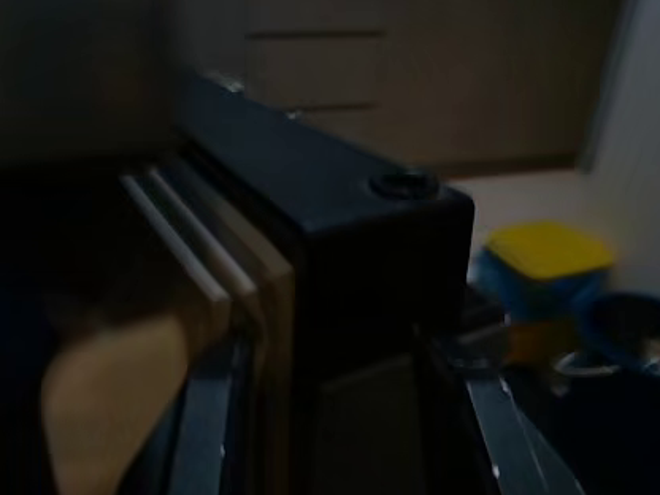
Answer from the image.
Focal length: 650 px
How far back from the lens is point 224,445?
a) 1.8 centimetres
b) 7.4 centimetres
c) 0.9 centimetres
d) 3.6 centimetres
b
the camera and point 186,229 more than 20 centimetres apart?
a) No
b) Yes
a
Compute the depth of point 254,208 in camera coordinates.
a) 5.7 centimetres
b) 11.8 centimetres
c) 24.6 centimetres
b
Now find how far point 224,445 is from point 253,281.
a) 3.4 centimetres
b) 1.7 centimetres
a
